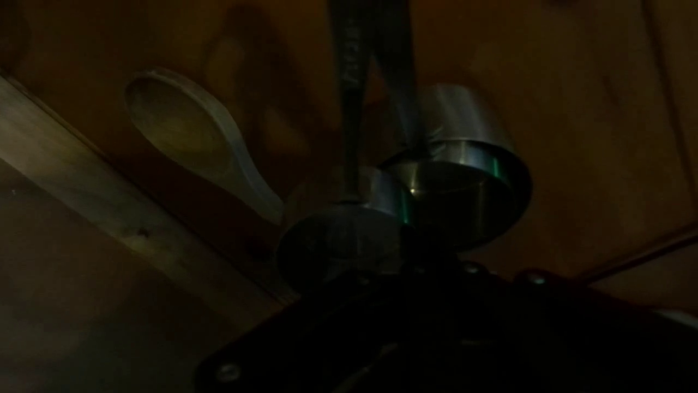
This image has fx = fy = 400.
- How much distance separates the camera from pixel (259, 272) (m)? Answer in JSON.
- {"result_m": 0.337}
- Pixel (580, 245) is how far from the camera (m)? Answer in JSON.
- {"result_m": 0.248}
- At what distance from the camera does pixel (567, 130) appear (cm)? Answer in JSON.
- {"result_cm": 19.8}
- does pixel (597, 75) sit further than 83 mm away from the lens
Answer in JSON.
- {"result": true}
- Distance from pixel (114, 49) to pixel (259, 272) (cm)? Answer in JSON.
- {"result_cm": 19.3}
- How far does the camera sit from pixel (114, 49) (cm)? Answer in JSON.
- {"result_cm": 21.7}
